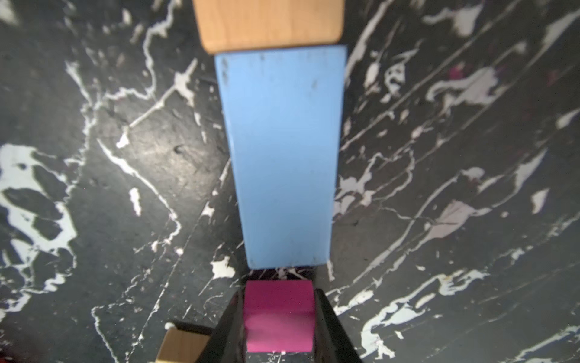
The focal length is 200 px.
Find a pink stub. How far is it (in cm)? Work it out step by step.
Pixel: (278, 303)
Edges: (243, 316), (314, 316)
Apparent span = 314 - 243 = 71 px
Real span ≈ 2.8 cm
Depth = focal length * real span / apparent span = 200 * 2.8 / 71 = 7.9 cm
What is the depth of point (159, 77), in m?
0.057
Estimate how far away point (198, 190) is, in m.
0.073
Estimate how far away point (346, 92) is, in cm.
6.1
